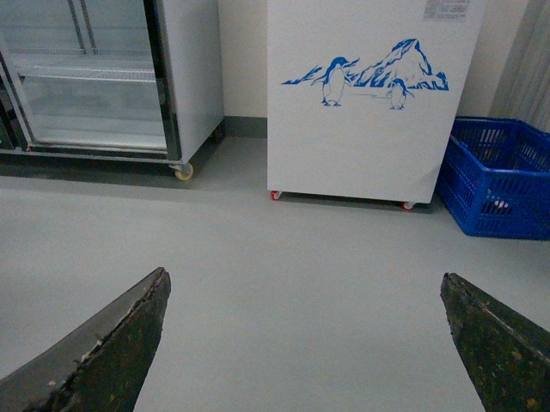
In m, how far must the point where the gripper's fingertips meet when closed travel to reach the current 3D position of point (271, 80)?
0.88

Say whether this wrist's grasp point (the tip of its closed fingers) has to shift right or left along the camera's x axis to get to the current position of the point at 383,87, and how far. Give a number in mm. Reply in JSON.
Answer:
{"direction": "right", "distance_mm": 267}

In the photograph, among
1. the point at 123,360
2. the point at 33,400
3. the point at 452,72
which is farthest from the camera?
the point at 452,72

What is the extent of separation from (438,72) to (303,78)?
32.8 centimetres

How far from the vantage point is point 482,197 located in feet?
2.94

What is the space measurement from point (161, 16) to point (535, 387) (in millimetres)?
981

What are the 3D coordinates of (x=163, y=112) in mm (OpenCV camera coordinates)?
(-308, -273, 948)

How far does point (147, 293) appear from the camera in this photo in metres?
0.09

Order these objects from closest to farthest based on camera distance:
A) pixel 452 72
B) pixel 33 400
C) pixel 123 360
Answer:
pixel 33 400
pixel 123 360
pixel 452 72

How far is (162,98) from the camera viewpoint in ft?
3.04

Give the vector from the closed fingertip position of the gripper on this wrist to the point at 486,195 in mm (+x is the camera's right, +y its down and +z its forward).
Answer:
(547, -63, 789)

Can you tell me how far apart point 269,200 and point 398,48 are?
0.53 metres

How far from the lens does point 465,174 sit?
0.95 meters

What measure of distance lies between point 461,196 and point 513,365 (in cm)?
102.0

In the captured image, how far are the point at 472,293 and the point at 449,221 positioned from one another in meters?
1.00

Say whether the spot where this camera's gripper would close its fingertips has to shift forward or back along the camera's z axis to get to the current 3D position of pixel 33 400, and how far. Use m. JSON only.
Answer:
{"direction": "back", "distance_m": 0.046}

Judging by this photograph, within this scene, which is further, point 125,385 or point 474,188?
point 474,188

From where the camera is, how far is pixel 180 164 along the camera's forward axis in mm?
1022

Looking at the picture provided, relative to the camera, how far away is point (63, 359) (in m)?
0.06

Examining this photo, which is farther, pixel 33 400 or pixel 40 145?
pixel 40 145

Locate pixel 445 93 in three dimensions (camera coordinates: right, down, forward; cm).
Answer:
(42.5, -29.4, 84.7)

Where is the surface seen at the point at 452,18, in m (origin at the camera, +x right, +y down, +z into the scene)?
(0.400, -0.434, 0.764)

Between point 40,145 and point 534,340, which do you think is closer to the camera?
point 534,340

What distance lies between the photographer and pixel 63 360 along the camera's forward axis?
64 millimetres

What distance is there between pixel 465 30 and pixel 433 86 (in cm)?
13.1

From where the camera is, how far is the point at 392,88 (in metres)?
0.86

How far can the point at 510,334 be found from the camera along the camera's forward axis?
74mm
